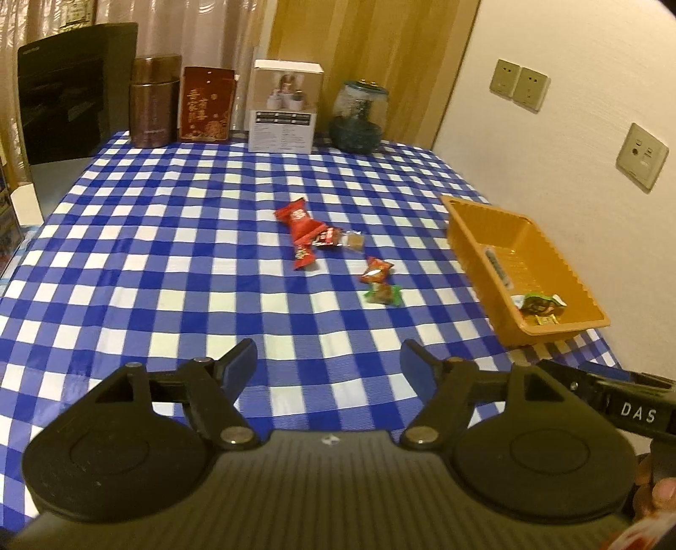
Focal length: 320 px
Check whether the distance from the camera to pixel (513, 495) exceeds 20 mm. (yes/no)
Yes
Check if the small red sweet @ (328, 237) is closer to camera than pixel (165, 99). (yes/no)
Yes
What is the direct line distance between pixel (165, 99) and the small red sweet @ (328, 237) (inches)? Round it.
18 in
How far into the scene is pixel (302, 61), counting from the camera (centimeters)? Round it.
61 cm
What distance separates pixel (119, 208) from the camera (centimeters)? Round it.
38 cm
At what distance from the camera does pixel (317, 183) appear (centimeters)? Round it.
55 cm
